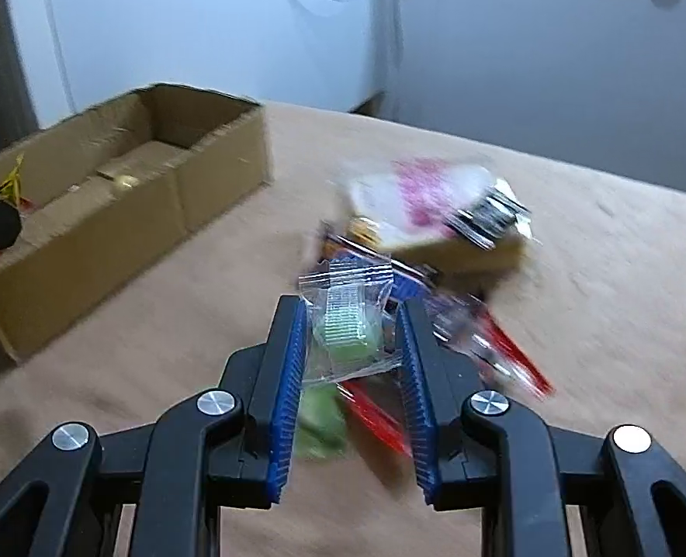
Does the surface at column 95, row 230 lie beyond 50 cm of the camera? No
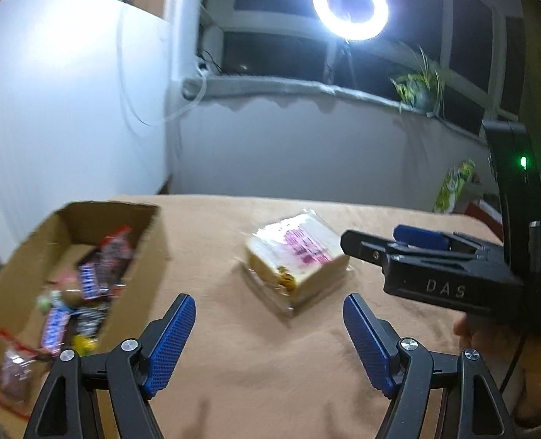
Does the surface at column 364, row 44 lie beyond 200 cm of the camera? No
